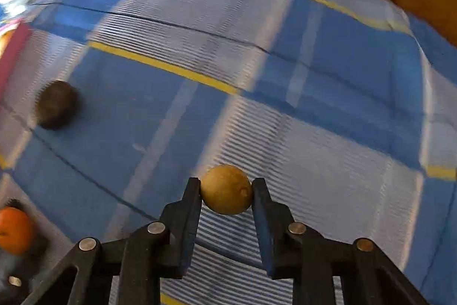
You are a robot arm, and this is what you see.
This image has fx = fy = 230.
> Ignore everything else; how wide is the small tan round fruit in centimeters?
2.6 centimeters
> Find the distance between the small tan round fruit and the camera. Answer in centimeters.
10.5 centimeters
